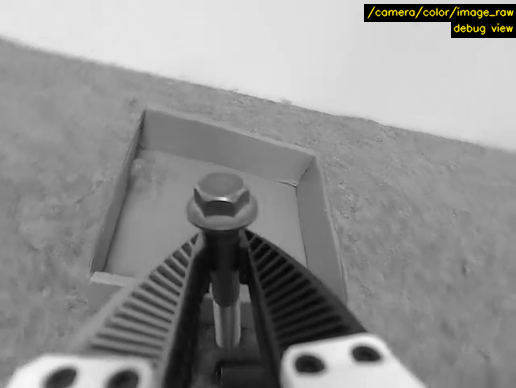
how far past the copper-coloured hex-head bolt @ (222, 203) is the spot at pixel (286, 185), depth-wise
around 216 mm
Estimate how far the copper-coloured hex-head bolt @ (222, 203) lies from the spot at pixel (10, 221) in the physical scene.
around 188 mm
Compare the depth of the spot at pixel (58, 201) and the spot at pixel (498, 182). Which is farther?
the spot at pixel (498, 182)
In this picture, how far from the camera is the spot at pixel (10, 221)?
around 227 mm
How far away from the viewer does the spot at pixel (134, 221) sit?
around 249 mm
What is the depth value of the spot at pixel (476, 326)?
around 287 mm
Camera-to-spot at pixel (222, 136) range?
around 290 mm
